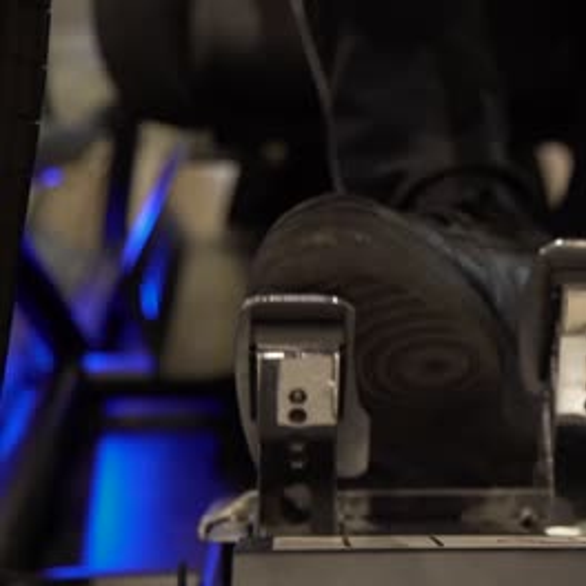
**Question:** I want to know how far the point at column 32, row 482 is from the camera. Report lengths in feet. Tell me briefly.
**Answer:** The point at column 32, row 482 sits 5.6ft from the camera.

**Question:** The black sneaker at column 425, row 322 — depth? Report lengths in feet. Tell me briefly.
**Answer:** The estimated depth of the black sneaker at column 425, row 322 from the camera is 4.0ft.

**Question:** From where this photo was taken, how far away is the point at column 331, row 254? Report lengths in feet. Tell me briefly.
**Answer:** The camera sees the point at column 331, row 254 at a depth of 3.9ft.

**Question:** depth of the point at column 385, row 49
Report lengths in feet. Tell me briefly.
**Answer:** The estimated depth of the point at column 385, row 49 from the camera is 4.4ft.

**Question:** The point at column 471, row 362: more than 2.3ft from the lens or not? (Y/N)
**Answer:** Y.

